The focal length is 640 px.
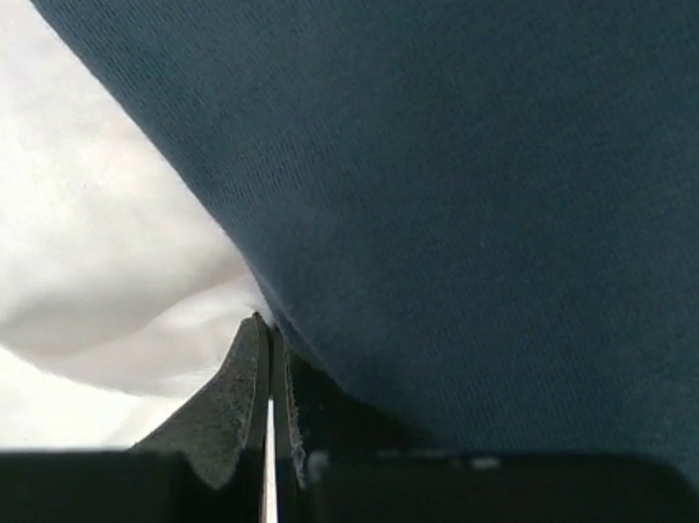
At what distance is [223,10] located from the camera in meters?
0.093

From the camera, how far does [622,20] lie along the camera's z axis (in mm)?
81

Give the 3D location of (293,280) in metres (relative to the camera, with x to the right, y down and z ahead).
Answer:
(-0.010, 0.003, 0.108)

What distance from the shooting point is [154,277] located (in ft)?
0.667

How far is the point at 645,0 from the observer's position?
79 millimetres

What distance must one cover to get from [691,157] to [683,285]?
1.6 cm

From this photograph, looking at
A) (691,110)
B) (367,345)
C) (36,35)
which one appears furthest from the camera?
(36,35)

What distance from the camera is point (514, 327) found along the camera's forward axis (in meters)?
0.095

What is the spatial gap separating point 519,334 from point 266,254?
1.66 inches

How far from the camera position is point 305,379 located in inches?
4.13

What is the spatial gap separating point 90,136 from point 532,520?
190 mm

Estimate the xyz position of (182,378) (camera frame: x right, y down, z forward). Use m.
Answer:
(-0.058, 0.040, 0.217)

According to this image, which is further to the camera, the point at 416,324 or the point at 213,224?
the point at 213,224

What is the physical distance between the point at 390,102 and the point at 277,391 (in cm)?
4.9

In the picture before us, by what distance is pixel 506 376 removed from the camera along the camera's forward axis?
0.098 m

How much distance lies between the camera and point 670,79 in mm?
81

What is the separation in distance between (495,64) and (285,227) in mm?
40

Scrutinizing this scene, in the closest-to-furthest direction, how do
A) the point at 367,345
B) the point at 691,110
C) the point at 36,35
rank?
the point at 691,110 → the point at 367,345 → the point at 36,35

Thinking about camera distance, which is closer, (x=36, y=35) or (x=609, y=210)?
(x=609, y=210)

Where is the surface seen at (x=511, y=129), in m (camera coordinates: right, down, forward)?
(0.021, -0.018, 0.088)

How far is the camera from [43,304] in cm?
22.5

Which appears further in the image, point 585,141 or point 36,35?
point 36,35

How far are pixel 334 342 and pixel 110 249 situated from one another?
0.407 feet
